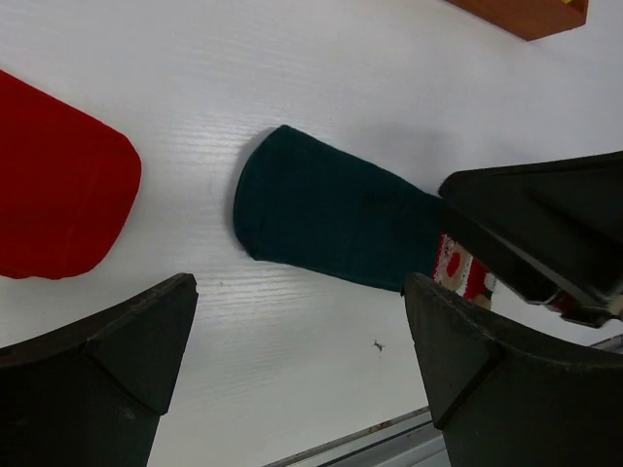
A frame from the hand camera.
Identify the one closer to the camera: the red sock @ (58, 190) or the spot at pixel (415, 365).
the red sock @ (58, 190)
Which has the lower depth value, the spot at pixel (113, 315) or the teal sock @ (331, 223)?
the spot at pixel (113, 315)
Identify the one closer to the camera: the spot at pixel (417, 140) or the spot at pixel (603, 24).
the spot at pixel (417, 140)
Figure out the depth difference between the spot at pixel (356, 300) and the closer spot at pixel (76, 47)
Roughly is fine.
4 in
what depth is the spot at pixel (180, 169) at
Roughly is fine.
8 in
